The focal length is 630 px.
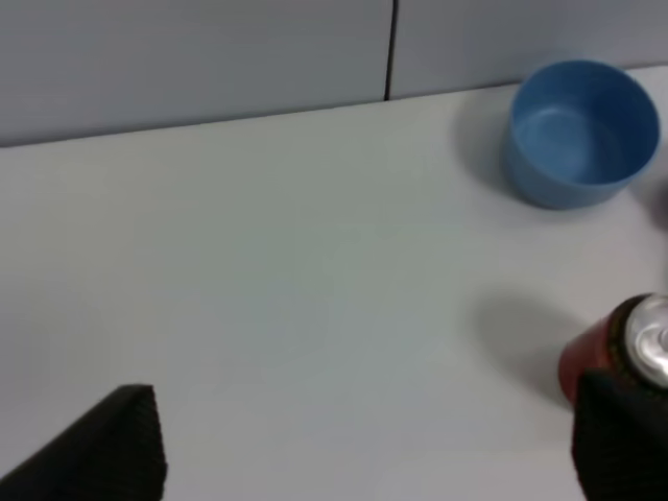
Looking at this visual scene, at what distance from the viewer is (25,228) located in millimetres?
509

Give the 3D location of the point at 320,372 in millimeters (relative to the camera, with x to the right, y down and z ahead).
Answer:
(-8, 90, 456)

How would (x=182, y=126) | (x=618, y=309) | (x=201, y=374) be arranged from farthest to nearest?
1. (x=182, y=126)
2. (x=201, y=374)
3. (x=618, y=309)

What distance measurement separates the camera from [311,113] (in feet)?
1.826

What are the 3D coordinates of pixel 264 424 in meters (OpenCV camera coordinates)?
(-0.047, 0.123, 0.440)

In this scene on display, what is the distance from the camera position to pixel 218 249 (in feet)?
1.638

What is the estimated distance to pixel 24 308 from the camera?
479 millimetres

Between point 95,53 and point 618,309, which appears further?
point 95,53

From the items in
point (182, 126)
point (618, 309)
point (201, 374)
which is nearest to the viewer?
point (618, 309)

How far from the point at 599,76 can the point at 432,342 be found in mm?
250

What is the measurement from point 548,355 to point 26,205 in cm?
42.2

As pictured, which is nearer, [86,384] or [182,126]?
[86,384]

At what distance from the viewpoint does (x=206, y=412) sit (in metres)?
0.444

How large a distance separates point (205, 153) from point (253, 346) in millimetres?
176

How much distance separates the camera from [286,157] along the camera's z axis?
538 mm

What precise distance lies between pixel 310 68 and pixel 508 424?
1.023 ft

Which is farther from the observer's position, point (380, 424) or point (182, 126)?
point (182, 126)

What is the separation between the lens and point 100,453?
96mm

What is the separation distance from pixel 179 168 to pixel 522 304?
0.297 metres

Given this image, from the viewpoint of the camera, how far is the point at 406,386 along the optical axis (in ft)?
1.479

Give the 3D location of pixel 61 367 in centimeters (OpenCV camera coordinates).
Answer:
(-19.4, 8.7, 45.9)

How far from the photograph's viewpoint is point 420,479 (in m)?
0.424

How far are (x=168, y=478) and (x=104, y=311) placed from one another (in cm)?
13.3
